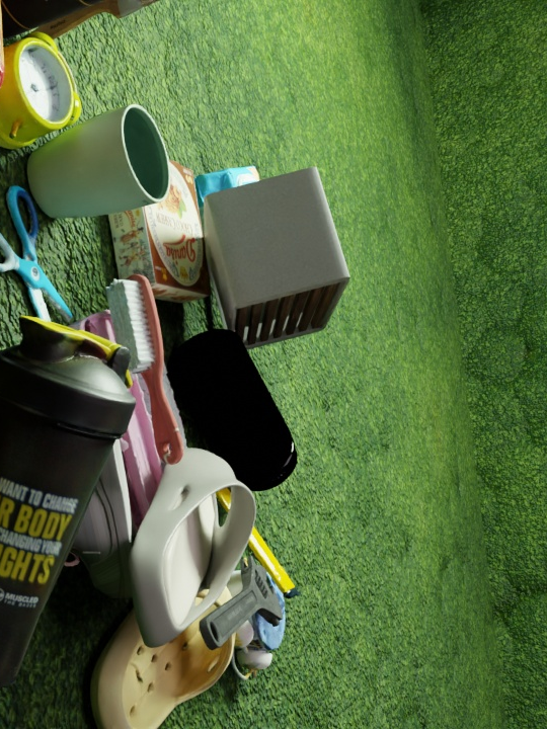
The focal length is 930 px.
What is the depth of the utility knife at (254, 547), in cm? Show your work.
Edge pixels: (220, 490), (293, 596)
Actual size across the line of sight ~ 13.8 cm
Apparent size = sqrt((293 - 220)**2 + (596 - 490)**2) = 129 px
Distance = focal length * actual size / apparent size = 930 * 13.8 / 129 = 99.5 cm
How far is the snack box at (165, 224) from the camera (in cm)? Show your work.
Edge pixels: (170, 160), (191, 301)
Actual size across the line of sight ~ 14.8 cm
Apparent size = sqrt((191 - 170)**2 + (301 - 160)**2) = 143 px
Distance = focal length * actual size / apparent size = 930 * 14.8 / 143 = 96.3 cm
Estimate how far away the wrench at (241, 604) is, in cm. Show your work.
Edge pixels: (200, 631), (282, 602)
Actual size across the line of sight ~ 8.0 cm
Apparent size = sqrt((282 - 200)**2 + (631 - 602)**2) = 87 px
Distance = focal length * actual size / apparent size = 930 * 8.0 / 87 = 85.5 cm
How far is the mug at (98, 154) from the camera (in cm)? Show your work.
Edge pixels: (30, 190), (165, 146)
Actual size across the line of sight ~ 12.3 cm
Apparent size = sqrt((165 - 30)**2 + (190 - 146)**2) = 142 px
Distance = focal length * actual size / apparent size = 930 * 12.3 / 142 = 80.6 cm
